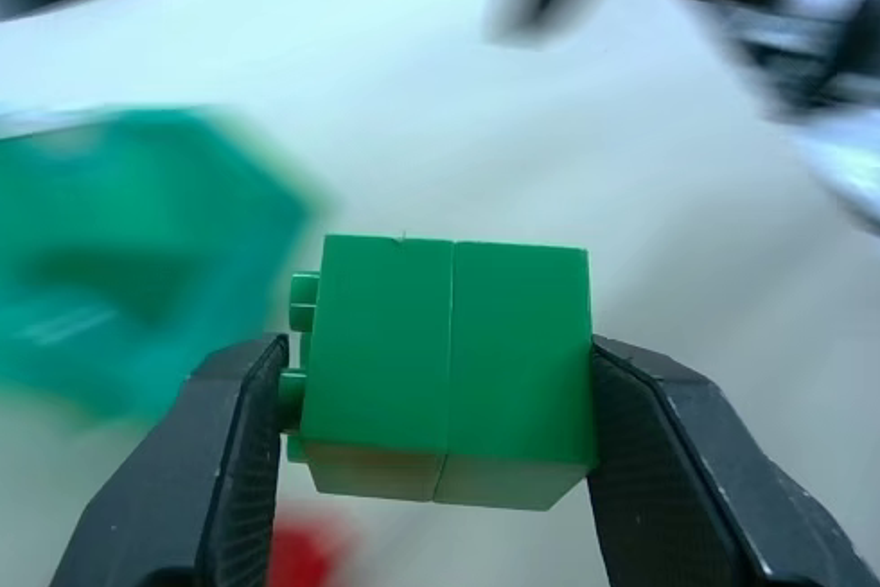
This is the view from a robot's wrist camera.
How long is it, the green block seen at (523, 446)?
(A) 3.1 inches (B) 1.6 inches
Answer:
(B) 1.6 inches
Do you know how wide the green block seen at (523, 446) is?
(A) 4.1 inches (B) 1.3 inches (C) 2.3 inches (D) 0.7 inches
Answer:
(D) 0.7 inches
